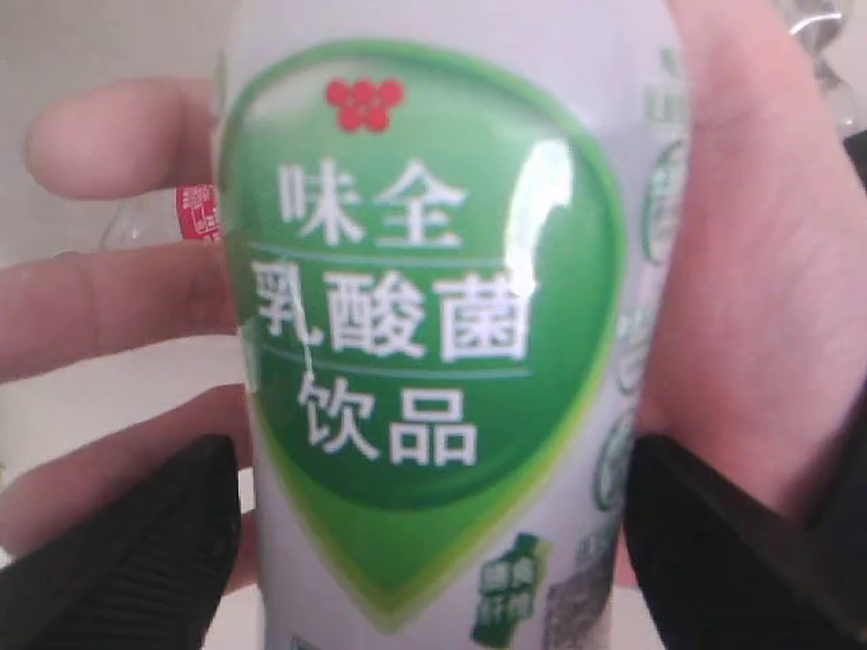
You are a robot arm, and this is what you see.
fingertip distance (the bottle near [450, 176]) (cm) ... 6.8
